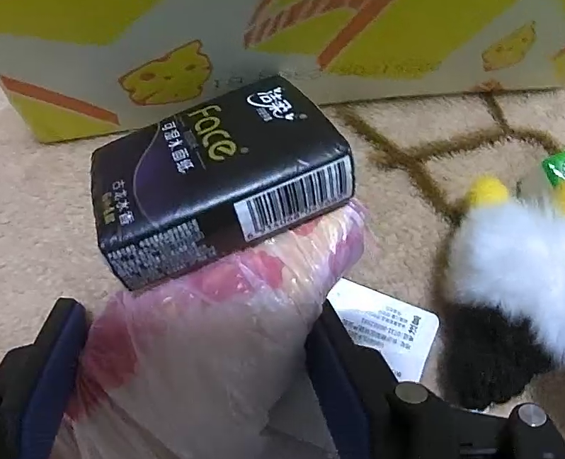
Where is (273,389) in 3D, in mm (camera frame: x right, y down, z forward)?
(-1, 40, 105)

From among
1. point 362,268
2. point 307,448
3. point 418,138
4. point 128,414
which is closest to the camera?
point 128,414

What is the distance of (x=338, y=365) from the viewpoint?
9.2cm

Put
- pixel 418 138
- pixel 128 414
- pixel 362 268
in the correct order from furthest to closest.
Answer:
pixel 418 138 > pixel 362 268 > pixel 128 414

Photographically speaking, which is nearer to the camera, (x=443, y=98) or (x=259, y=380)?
(x=259, y=380)

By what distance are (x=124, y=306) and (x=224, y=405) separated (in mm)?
35

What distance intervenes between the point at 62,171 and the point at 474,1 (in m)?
0.15

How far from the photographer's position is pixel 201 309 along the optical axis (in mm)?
101

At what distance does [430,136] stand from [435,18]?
0.161ft

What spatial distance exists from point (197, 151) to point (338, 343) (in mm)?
57

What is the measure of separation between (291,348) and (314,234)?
2.9 centimetres

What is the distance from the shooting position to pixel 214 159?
0.10 meters

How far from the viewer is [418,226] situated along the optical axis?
0.471ft

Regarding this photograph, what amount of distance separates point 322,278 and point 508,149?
0.358 ft

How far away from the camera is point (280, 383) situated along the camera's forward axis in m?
0.11

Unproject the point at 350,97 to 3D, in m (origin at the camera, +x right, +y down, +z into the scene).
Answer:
(0.026, -0.047, 0.152)

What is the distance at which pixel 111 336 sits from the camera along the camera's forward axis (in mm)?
100

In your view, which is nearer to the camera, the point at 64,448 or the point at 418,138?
the point at 64,448

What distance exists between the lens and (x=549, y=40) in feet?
0.46

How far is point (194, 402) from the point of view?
0.10m

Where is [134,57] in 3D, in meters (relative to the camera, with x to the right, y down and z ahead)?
(-0.039, -0.047, 0.106)

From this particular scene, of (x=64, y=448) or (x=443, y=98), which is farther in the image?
(x=443, y=98)

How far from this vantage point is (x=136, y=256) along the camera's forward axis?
0.10 metres
